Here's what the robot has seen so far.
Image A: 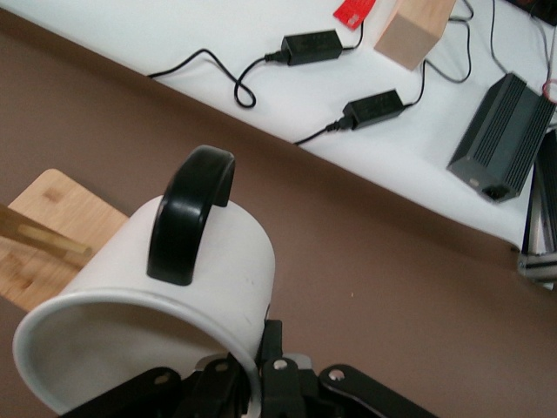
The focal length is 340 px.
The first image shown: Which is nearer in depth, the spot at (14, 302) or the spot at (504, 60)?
The spot at (14, 302)

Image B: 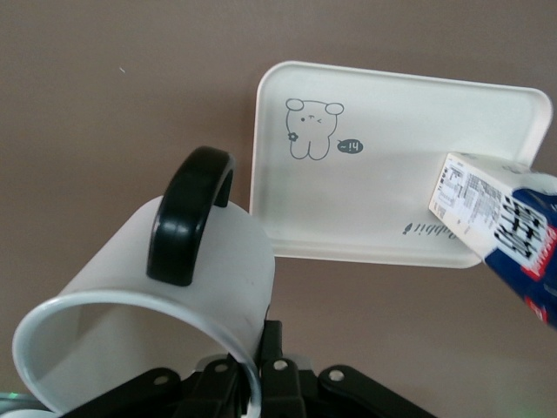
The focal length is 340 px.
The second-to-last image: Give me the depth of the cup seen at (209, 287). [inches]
4.8 inches

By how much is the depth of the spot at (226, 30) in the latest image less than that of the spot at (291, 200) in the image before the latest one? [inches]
9.2 inches

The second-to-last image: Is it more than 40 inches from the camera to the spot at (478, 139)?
No

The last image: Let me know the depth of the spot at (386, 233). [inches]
16.3 inches

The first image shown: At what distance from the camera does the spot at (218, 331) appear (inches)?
4.5 inches

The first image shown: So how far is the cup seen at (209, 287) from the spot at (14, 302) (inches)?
17.1 inches

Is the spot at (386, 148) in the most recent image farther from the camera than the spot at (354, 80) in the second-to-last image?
No

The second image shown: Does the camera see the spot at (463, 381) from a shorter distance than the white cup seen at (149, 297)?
No

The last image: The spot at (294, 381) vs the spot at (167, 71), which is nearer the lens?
The spot at (294, 381)

